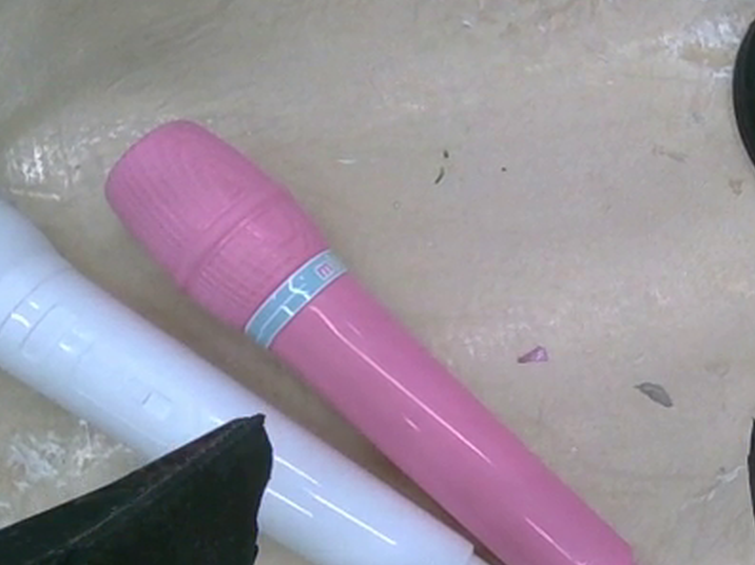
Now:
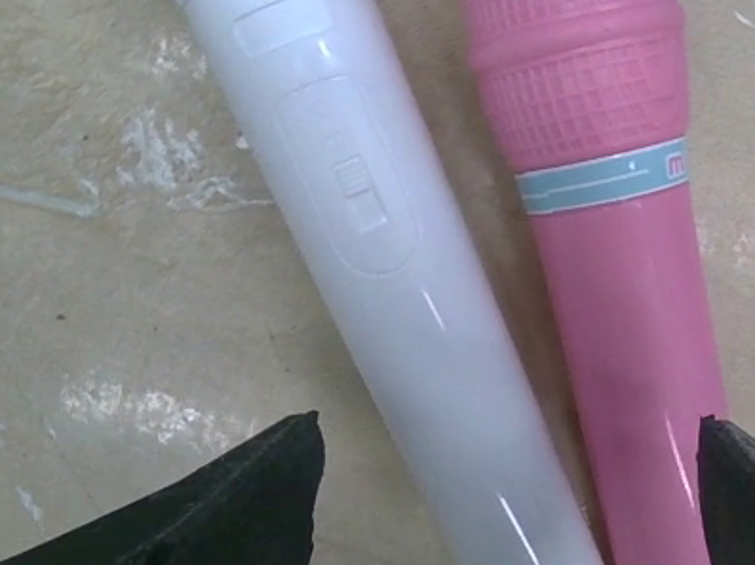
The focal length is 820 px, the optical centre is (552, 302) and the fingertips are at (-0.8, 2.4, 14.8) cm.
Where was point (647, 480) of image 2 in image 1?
[437, 462]
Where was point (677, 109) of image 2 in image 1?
[305, 239]
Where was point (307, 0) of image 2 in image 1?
[54, 313]
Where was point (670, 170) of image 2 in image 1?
[321, 274]
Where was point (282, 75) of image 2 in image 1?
[64, 360]
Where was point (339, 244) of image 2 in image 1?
[154, 434]
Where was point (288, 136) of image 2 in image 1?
[87, 392]
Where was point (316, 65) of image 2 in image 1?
[80, 343]
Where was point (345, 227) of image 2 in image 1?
[149, 421]
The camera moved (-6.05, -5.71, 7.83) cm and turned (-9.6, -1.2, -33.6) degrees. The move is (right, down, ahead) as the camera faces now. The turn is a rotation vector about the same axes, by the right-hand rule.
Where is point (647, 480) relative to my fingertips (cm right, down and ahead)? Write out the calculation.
Same point in image 1: (437, 462)
Lens distortion: small
With the camera's turn undone = (437, 462) rotated by (9.6, 1.2, 33.6) degrees = (425, 246)
Shift in y = 246 - 480 = -234 px
Pixels from centre = 246 - 302 = -56 px
Depth = (focal length · move down - pixels from centre · move ahead) / shift = (820 · (-5.71) - (-56) · 7.83) / (-234) = (-4682.2 - (-438.48)) / (-234) = -4243.72 / (-234) = 18.1 cm
Right of the camera = (x - centre x) · depth / focal length = (647 - 552) · 18.1 / 820 = 2.1 cm
Down from the camera = (y - centre y) · depth / focal length = (480 - 302) · 18.1 / 820 = 3.9 cm
From the fingertips = (right, down, depth) - fingertips = (2.1, 3.9, 18.1) - (-0.8, 2.4, 14.8) = (2.9, 1.5, 3.3) cm
Between the fingers? no
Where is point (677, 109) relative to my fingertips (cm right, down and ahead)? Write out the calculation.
Same point in image 1: (305, 239)
Lens distortion: small
With the camera's turn undone = (305, 239) rotated by (9.6, 1.2, 33.6) degrees = (432, -21)
Shift in x = 432 - 677 = -245 px
Pixels from centre = 432 - 552 = -120 px
Depth = (focal length · move right - pixels from centre · move ahead) / shift = (820 · (-6.05) - (-120) · 7.83) / (-245) = (-4961 - (-939.6)) / (-245) = -4021.4 / (-245) = 16.4 cm
Right of the camera = (x - centre x) · depth / focal length = (677 - 552) · 16.4 / 820 = 2.5 cm
Down from the camera = (y - centre y) · depth / focal length = (109 - 302) · 16.4 / 820 = -3.9 cm
From the fingertips = (right, down, depth) - fingertips = (2.5, -3.9, 16.4) - (-0.8, 2.4, 14.8) = (3.3, -6.3, 1.6) cm
Between the fingers? no
